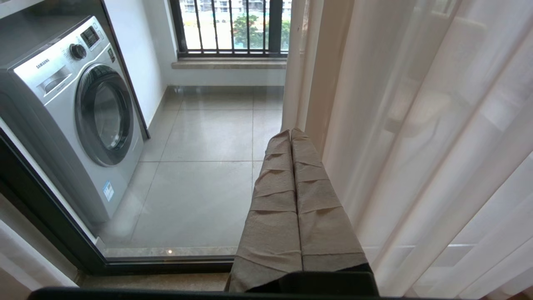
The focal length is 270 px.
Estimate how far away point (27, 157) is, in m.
0.741
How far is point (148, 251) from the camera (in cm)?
121.7
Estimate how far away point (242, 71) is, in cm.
202.4
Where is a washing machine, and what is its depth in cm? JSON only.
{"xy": [69, 113], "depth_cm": 98.0}
